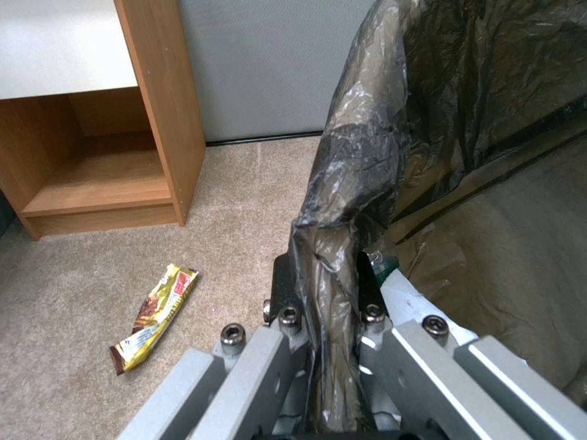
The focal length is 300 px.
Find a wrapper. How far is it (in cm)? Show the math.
Location: (166, 298)
Opposite edges: (139, 310), (165, 329)
Span in pixels = √((165 - 139)² + (329 - 310)²) = 32 px
Physical span ≈ 5.5 cm
Depth = focal length × physical span / span in pixels = 300 × 5.5 / 32 = 51.6 cm
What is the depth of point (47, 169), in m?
0.699
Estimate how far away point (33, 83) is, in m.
0.508
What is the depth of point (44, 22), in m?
0.458
